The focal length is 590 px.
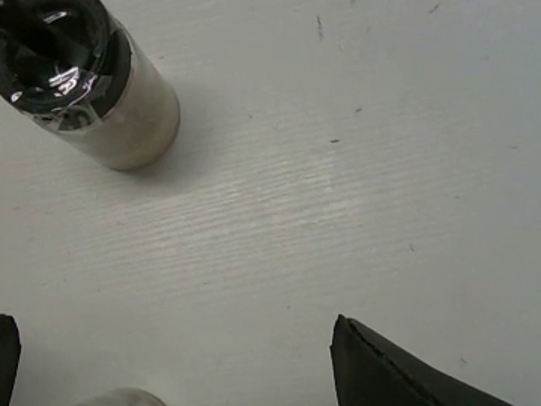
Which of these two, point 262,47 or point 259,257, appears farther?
point 262,47

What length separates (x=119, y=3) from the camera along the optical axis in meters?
0.379

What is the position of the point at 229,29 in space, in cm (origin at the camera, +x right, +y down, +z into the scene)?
(-2.6, -10.4, 36.8)

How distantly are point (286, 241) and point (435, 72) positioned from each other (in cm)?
12.5

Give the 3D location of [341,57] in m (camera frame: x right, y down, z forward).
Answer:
(0.040, -0.083, 0.358)

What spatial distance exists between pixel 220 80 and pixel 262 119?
36mm

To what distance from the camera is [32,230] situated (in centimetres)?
36.0

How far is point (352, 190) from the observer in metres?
0.343

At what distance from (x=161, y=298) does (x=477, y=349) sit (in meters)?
0.177

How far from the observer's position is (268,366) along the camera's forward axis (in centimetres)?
33.0

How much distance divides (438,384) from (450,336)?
23.8 cm

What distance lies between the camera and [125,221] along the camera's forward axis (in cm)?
35.4

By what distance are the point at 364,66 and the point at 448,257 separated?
4.66 inches

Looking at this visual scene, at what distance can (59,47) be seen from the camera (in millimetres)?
256

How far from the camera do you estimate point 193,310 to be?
0.340 m

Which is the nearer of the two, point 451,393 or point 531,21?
point 451,393

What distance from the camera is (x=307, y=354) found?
32.9 cm

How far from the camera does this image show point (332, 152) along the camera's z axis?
34.8cm

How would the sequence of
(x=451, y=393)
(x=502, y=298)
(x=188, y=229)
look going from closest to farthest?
(x=451, y=393) → (x=502, y=298) → (x=188, y=229)

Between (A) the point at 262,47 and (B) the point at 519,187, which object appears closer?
(B) the point at 519,187

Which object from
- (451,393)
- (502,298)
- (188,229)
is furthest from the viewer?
(188,229)

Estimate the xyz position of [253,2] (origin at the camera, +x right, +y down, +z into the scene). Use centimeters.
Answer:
(-1.2, -12.0, 37.0)
